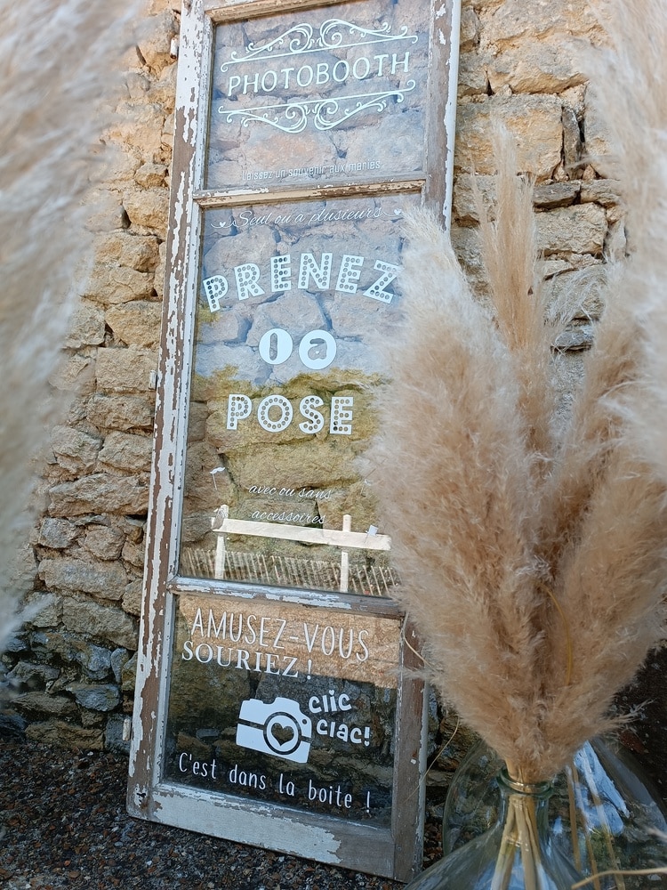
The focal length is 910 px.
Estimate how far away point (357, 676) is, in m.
1.705
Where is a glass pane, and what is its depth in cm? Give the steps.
Pixel: (291, 393)
Endpoints: (273, 582), (309, 201)
Apparent span = sqrt((309 - 273)^2 + (582 - 201)^2) = 383 px
Real span: about 76.1 cm
Distance = focal length * real span / apparent span = 910 * 76.1 / 383 = 180.8 cm
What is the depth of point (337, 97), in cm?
181.4
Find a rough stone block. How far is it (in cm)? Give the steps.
Pixel: (520, 124)
Endpoints: (456, 136), (562, 130)
Apparent span = sqrt((562 - 456)^2 + (136 - 130)^2) = 106 px
Real span: about 20.8 cm
Distance = focal length * real span / apparent span = 910 * 20.8 / 106 = 178.6 cm
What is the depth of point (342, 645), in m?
1.714
